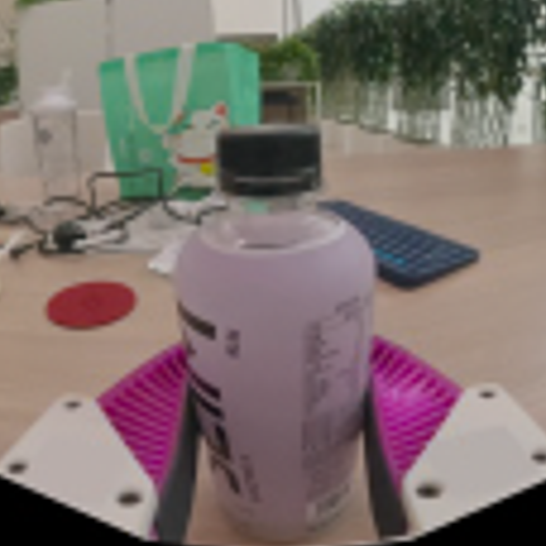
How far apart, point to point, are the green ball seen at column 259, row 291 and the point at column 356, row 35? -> I can't see the green ball here.
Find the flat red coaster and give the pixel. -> column 93, row 304
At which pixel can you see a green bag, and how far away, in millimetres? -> column 189, row 107, 637 mm
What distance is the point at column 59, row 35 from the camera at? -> 2436 mm
